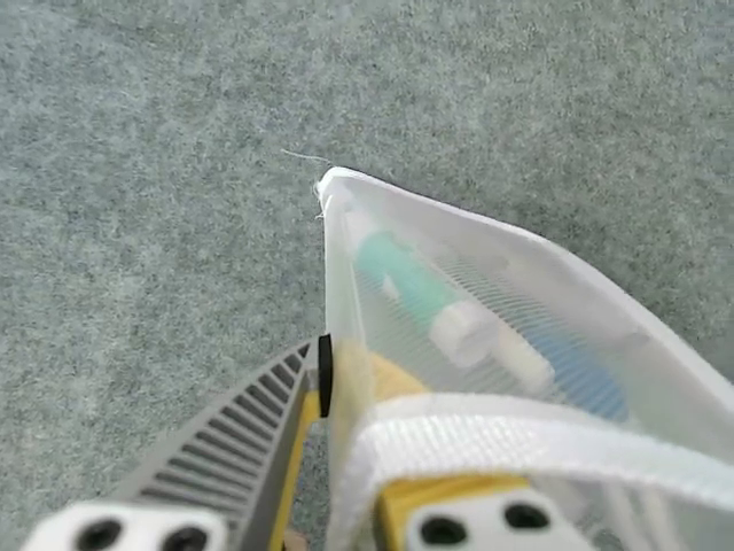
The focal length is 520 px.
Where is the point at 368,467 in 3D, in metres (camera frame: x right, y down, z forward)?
(0.003, 0.034, 0.091)

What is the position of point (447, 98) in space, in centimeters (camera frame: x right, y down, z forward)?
(5.1, -9.3, 28.2)

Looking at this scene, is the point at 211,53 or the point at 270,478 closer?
the point at 270,478

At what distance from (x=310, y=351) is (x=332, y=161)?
0.157 m

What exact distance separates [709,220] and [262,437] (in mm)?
319

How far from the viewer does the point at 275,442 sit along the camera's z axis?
9.5 centimetres

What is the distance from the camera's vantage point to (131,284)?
255 millimetres

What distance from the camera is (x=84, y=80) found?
0.819 feet

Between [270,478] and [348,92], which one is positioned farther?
[348,92]

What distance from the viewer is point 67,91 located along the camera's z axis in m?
0.248

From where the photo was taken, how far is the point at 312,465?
0.272 meters

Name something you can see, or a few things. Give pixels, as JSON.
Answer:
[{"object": "white mesh pouch", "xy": [517, 343]}, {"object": "stationery", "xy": [436, 304]}]

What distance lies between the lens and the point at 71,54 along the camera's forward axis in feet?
0.815

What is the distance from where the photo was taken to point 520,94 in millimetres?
289

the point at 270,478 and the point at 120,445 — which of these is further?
the point at 120,445

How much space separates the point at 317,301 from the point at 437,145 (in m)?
0.106

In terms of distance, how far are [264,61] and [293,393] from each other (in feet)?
0.671

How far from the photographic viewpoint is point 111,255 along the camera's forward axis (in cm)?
25.3
